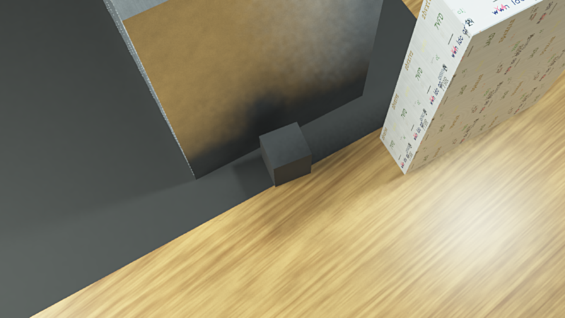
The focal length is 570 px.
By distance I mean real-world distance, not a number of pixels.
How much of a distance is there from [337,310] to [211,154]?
21.4 cm

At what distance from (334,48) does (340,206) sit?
0.183 m

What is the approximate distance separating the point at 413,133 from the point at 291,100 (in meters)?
0.133

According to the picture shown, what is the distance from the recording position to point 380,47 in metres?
0.723

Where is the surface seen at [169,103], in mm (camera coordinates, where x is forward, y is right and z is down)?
(495, -97, -48)

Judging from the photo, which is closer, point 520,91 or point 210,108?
point 210,108

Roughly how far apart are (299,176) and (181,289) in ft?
0.588

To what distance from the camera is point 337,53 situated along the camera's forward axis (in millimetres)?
574

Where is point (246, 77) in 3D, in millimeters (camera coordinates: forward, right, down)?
(523, -33, -75)

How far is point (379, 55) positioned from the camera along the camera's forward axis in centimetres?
71.8

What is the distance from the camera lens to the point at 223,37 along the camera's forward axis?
1.487 ft

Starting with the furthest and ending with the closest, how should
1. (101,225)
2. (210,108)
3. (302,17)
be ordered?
(101,225)
(210,108)
(302,17)

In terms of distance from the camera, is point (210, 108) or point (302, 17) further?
point (210, 108)

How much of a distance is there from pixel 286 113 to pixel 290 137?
3.1 centimetres

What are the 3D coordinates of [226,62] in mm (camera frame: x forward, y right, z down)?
(485, -48, -82)

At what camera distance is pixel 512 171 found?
0.656m

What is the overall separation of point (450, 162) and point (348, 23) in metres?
0.226

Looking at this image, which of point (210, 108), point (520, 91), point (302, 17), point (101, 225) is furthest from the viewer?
point (101, 225)

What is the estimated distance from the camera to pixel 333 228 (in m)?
0.635

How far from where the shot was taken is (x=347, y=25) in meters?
0.535

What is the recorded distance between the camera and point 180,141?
0.562 metres

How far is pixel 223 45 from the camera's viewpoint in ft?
1.518

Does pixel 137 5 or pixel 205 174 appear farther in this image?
pixel 205 174
